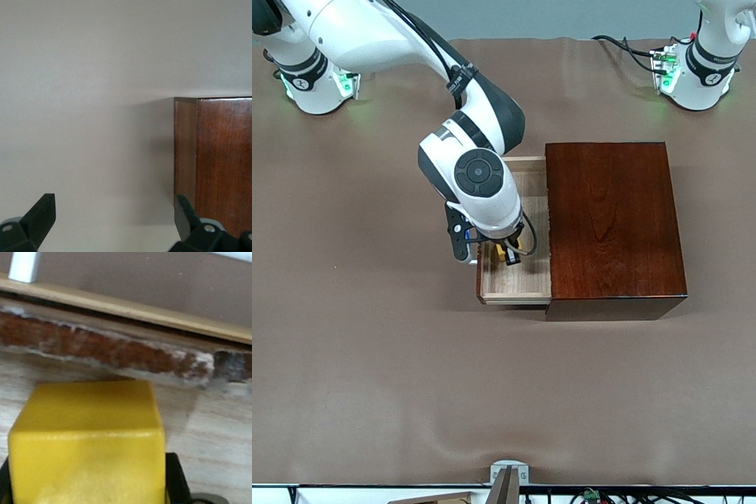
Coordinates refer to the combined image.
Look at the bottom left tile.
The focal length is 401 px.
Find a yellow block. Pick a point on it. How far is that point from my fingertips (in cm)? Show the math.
Where the fingertips would meet: pixel (93, 471), depth ≈ 16.4 cm
Yellow block: pixel (88, 484), depth ≈ 12.7 cm
Ahead = object depth − fingertip depth = 12.7 − 16.4 = -3.7 cm
Right of the fingertips ≈ 0.1 cm
Down from the fingertips ≈ -0.9 cm
Total distance = √(ahead² + right² + down²) = √((-3.7)² + 0.1² + (-0.9)²) = 3.8 cm
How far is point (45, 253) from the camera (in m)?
0.271
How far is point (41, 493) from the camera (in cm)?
12.7
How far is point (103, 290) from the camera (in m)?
0.279
